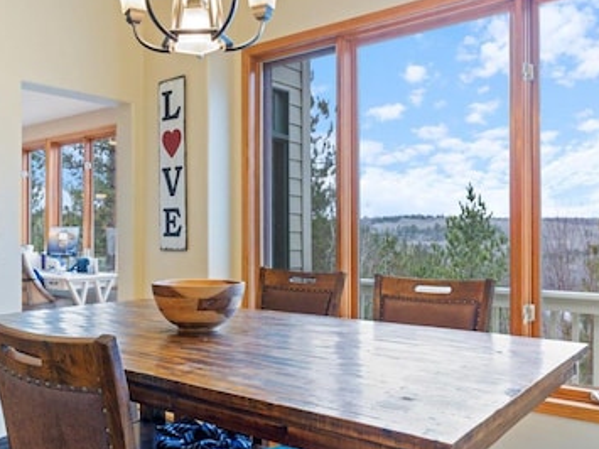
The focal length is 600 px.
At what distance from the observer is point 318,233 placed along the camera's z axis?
139 inches

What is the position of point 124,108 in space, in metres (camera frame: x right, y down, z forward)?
(-1.19, -0.78, 3.92)

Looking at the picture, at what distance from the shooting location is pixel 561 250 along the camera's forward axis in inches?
110

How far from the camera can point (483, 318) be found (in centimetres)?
216

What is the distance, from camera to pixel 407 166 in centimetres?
323

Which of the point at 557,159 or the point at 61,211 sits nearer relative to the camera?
the point at 557,159

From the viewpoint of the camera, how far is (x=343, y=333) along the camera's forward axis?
1.85 metres

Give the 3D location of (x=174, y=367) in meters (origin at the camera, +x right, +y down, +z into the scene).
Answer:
(-0.29, 0.33, 1.34)

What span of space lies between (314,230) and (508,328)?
3.80 feet

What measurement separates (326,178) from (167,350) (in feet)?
6.92

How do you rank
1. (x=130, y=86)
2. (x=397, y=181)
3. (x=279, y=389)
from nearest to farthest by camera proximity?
(x=279, y=389) → (x=397, y=181) → (x=130, y=86)

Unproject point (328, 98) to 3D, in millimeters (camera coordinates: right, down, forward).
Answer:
(151, -720, 3504)

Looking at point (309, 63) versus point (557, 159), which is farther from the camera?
point (309, 63)

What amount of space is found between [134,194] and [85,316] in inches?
74.4

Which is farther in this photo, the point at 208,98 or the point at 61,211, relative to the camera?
the point at 61,211

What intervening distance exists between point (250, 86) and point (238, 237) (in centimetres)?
92

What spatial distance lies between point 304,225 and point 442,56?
1.17m

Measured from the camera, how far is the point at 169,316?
1752 millimetres

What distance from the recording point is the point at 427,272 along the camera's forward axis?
124 inches

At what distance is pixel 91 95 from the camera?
3.60 metres

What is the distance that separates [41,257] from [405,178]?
5.15 metres

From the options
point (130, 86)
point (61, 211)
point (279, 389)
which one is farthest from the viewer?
point (61, 211)

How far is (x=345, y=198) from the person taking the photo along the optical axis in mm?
3372
